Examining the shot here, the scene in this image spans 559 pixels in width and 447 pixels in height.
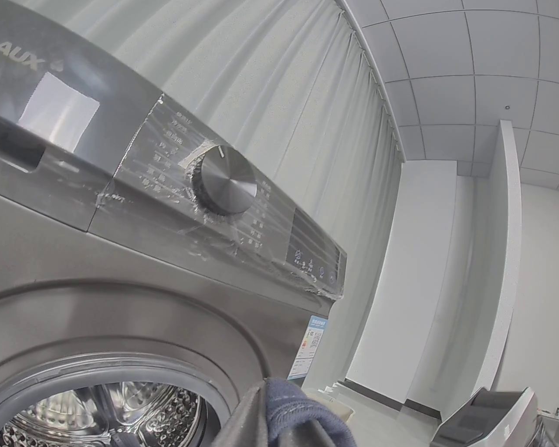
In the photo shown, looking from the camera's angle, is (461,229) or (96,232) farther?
(461,229)

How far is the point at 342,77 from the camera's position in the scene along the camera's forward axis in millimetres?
1474

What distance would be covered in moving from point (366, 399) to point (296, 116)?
98.85 inches

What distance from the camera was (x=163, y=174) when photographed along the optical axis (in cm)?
15.3

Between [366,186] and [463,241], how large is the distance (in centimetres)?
146.4

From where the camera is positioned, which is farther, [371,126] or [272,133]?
[371,126]

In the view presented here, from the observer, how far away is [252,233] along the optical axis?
0.722ft

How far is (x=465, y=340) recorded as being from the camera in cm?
172.8

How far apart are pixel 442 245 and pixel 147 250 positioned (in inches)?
109.37

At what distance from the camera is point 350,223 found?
1648 millimetres

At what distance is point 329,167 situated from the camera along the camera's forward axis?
136.4 cm

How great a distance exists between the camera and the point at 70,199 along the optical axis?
0.360 feet

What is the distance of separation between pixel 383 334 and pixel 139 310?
2513 millimetres

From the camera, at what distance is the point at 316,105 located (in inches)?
49.31

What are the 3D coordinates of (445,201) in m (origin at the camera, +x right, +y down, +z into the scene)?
(1.950, -0.325, 2.345)

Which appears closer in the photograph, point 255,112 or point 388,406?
point 255,112

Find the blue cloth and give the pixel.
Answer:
(302,414)

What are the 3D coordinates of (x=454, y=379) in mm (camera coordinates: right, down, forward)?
(1844, 1493, 1605)
